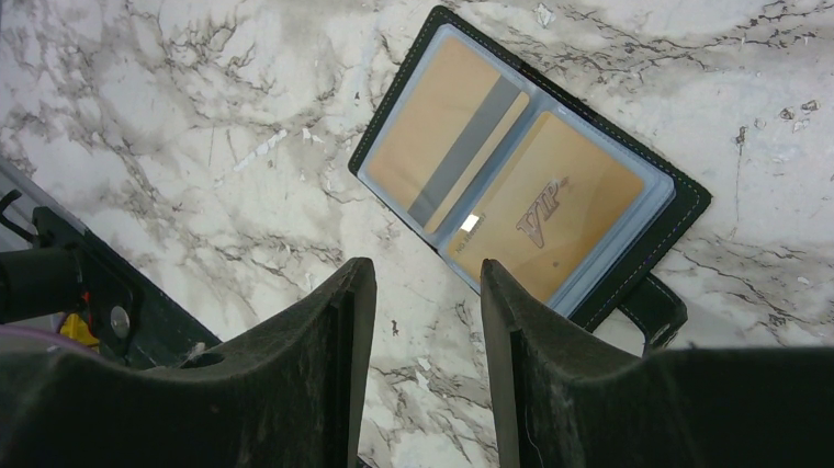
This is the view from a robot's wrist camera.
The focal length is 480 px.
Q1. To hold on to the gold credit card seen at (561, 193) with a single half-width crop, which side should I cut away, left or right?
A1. left

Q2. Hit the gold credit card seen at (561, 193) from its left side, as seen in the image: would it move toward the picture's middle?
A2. no

